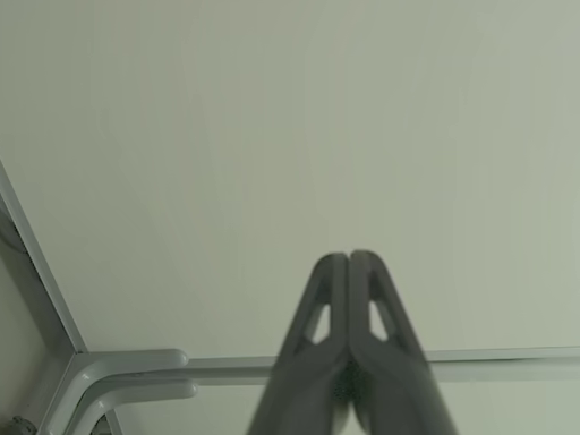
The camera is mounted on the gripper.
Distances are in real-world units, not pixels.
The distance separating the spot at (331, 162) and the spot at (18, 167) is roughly 0.412m.
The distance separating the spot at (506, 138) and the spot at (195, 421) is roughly 0.762m.
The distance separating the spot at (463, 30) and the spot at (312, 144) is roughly 0.229m.
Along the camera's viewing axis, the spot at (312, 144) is 0.710m out.
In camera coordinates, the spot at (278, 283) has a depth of 0.845m.
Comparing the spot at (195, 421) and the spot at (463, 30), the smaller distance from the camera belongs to the spot at (463, 30).
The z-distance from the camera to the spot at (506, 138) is 0.675m.
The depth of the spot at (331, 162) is 0.720m.
